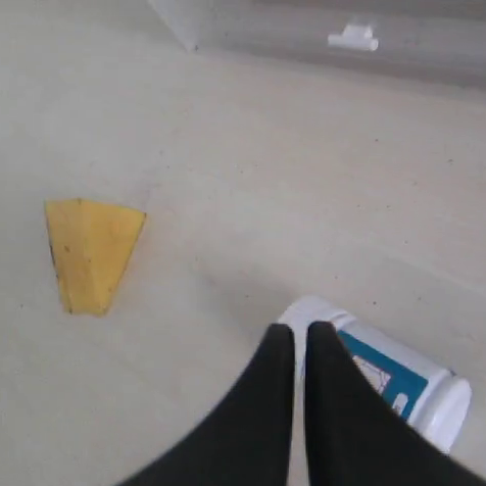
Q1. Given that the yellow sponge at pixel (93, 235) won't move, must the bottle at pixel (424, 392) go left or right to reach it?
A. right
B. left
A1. B

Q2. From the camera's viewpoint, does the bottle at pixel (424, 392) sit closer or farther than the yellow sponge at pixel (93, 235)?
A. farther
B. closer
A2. B

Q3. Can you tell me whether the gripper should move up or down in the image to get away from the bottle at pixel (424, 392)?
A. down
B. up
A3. B

